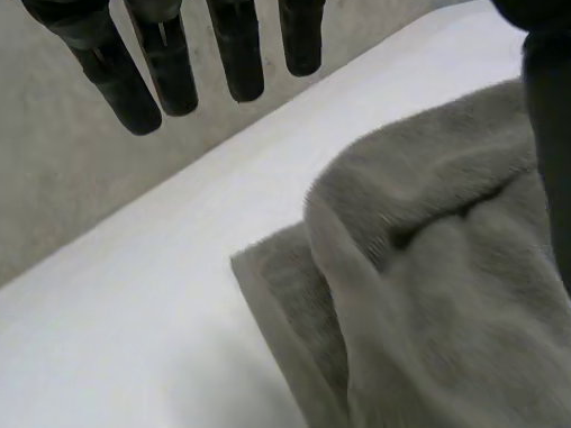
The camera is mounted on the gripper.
Measured from the camera, the farther of the spot at (117,349) and the spot at (153,171) is the spot at (153,171).
Measured from the camera, the farther of the spot at (214,37) and the spot at (3,383) is the spot at (214,37).
Measured from the camera, the farther of the spot at (88,236) and the spot at (278,75) is the spot at (278,75).
In the real scene, the spot at (3,383) and the spot at (278,75) are separated by 63.9 cm, point to point.
From the lens, the spot at (362,63) is about 85.6 cm away.
The Euclidean distance from the spot at (153,171) to the spot at (362,63) measures 44.2 cm.
The direct distance between the spot at (117,349) and the spot at (214,37) works out to 55.7 cm.
